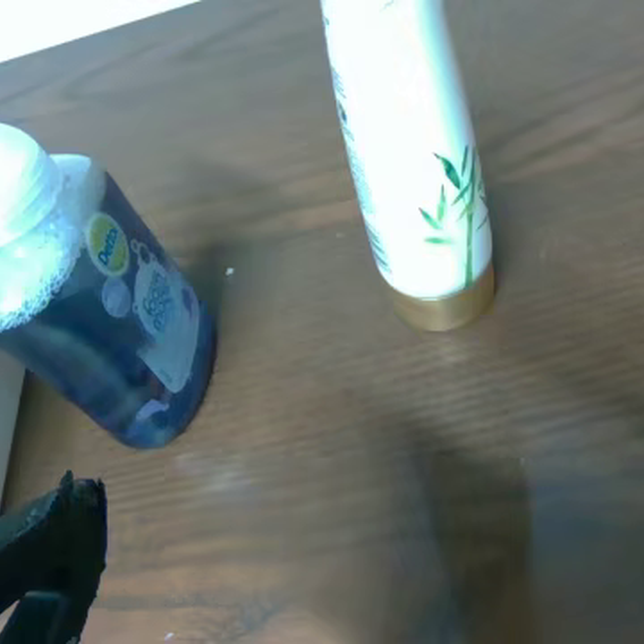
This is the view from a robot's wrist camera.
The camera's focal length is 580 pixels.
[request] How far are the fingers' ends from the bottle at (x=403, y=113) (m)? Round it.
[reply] Approximately 0.12 m.
